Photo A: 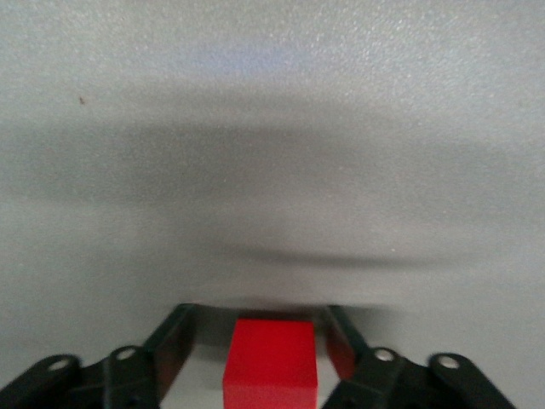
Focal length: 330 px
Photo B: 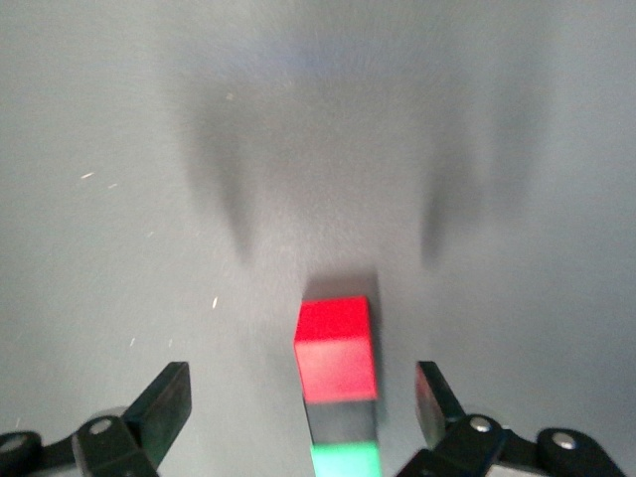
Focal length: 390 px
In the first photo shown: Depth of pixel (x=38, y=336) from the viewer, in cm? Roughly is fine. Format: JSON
{"value_cm": 15}
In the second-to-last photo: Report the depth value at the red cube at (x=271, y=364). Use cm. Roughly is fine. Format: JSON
{"value_cm": 12}
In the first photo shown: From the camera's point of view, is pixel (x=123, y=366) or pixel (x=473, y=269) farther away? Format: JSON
{"value": "pixel (x=473, y=269)"}
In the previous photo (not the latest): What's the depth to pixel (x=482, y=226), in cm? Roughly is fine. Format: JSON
{"value_cm": 13}
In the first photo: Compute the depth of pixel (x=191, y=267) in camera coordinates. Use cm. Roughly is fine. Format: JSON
{"value_cm": 14}
